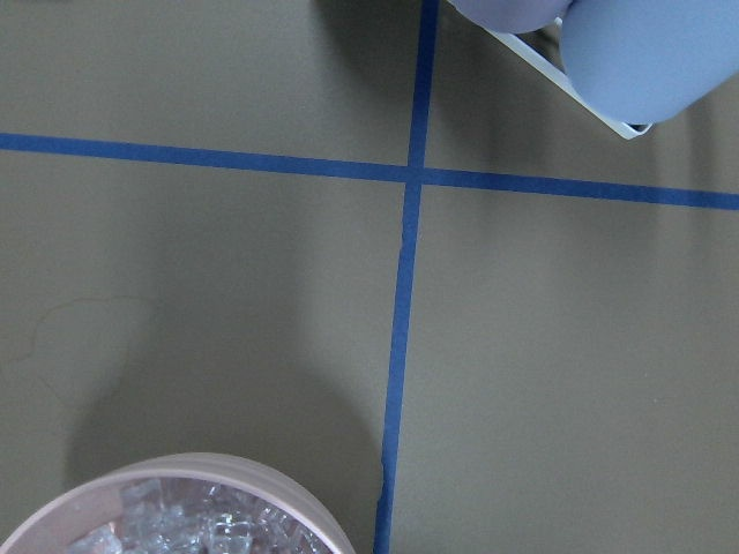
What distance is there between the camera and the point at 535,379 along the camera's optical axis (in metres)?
0.337

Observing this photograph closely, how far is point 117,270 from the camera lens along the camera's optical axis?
0.332 metres

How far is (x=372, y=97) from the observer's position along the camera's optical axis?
1.071 feet

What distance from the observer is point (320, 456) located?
33.9cm

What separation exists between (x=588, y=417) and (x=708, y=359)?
0.084 metres

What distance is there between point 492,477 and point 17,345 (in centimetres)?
31.1

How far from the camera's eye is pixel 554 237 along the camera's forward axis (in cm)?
33.2

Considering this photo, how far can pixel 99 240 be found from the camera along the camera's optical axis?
33.1 cm

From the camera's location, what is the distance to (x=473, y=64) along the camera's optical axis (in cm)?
32.5

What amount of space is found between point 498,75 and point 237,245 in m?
0.191

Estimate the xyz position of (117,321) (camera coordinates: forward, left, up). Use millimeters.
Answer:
(334, 159, -29)

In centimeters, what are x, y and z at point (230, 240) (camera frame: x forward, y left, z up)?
(33.2, 8.7, 2.2)

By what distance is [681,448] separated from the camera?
34.0 cm

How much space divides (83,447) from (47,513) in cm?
10.3

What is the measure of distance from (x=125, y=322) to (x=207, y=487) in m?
0.114

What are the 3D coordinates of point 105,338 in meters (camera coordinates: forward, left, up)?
(0.335, 0.166, -0.040)

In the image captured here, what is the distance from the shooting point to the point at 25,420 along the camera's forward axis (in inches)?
13.29

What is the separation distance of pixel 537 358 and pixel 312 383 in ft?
0.469
